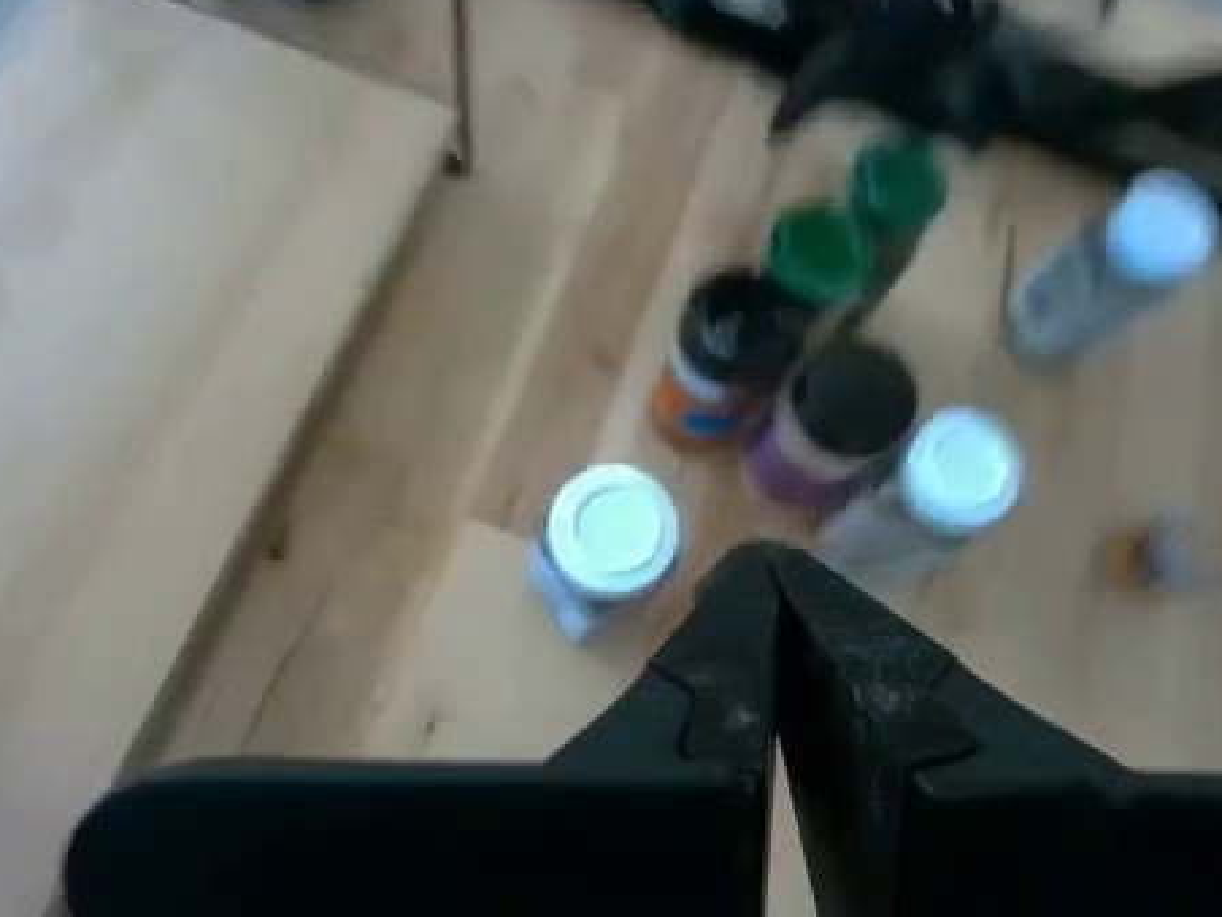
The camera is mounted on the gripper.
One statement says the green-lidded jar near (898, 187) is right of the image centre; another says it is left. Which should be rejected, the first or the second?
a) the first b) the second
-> b
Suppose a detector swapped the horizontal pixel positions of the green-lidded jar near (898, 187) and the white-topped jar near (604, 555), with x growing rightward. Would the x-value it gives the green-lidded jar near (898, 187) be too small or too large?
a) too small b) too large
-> a
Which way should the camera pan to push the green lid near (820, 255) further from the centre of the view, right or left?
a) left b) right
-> a
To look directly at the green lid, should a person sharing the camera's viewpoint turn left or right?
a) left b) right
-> b
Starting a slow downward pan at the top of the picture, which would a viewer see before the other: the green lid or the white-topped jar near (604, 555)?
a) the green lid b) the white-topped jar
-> a
